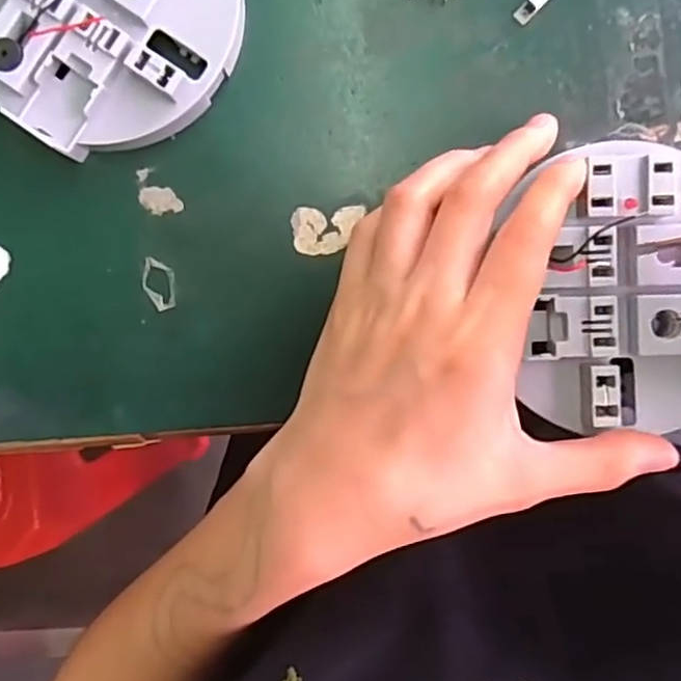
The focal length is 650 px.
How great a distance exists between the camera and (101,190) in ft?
0.794

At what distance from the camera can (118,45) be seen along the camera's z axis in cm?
21.5

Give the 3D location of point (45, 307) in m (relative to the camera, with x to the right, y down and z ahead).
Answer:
(-0.116, -0.013, 0.246)

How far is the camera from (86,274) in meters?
0.245

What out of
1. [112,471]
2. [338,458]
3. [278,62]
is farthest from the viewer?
[112,471]

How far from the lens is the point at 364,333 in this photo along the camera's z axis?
0.218m

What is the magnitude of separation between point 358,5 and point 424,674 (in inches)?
9.34

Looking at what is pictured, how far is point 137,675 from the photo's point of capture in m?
0.266

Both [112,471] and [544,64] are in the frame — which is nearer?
[544,64]

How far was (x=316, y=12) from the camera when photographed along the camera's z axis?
0.238m

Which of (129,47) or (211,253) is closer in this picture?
(129,47)

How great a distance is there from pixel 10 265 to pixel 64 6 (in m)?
0.099

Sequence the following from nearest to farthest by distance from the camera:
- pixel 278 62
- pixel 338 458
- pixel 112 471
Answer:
pixel 338 458
pixel 278 62
pixel 112 471

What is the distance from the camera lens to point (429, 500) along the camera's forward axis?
0.208 m

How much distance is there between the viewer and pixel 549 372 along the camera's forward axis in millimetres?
237

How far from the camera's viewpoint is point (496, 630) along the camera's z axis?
245mm

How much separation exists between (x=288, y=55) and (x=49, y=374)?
15.5 centimetres

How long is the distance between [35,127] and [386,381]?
0.157 meters

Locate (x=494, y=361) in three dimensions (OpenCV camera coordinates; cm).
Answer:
(4.6, 0.6, 19.9)

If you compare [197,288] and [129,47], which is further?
[197,288]

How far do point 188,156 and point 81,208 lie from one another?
47 millimetres

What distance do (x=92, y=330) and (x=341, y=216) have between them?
0.106 m

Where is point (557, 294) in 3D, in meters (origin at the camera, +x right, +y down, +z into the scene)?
(0.075, -0.017, 0.230)
